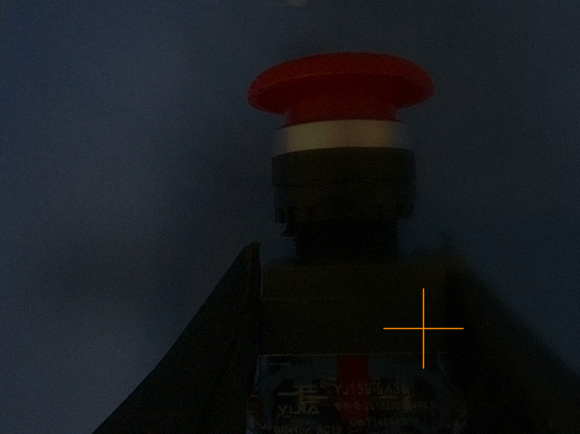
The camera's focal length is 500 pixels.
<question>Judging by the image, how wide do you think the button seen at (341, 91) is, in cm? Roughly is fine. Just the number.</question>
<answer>1</answer>
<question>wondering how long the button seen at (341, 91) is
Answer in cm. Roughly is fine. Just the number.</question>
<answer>3</answer>
